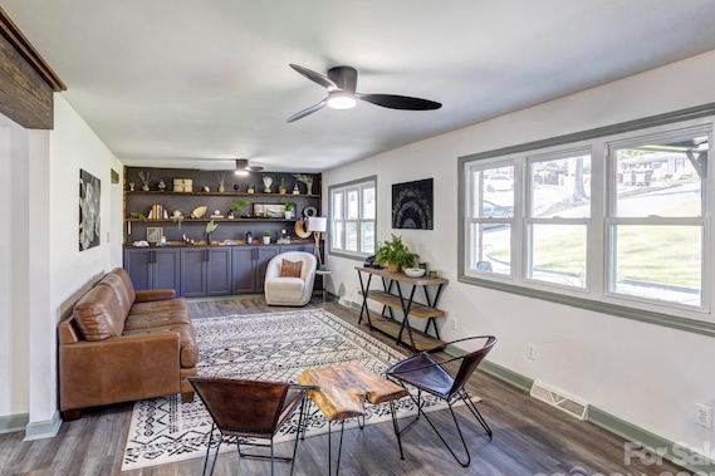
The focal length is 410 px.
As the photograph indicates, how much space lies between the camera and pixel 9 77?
211 centimetres

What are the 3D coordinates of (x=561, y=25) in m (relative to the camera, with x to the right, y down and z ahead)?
(1.00, -1.04, 2.04)

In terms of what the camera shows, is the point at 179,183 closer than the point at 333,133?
No

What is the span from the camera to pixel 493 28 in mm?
2068

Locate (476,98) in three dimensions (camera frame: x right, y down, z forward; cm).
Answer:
(93, -109, 323)

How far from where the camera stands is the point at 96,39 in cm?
217

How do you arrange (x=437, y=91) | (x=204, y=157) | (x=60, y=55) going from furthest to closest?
(x=204, y=157) > (x=437, y=91) > (x=60, y=55)

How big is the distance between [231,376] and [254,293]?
404 centimetres

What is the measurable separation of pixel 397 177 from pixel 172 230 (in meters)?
4.52

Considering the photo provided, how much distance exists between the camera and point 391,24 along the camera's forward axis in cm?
203

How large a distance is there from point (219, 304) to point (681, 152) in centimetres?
644

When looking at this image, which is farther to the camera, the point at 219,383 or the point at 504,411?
the point at 504,411

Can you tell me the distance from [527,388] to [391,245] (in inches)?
90.3

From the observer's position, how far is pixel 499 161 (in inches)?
153

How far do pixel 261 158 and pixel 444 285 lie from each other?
347cm

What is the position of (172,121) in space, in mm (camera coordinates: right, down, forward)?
(-1772, -1118, 3909)

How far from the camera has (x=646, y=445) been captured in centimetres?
258

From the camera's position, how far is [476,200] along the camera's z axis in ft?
13.9

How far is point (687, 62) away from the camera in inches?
96.6

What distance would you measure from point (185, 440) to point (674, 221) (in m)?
3.42

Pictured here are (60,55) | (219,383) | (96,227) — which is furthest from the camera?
(96,227)

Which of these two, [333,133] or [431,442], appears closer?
[431,442]

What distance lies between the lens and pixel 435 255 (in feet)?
15.6
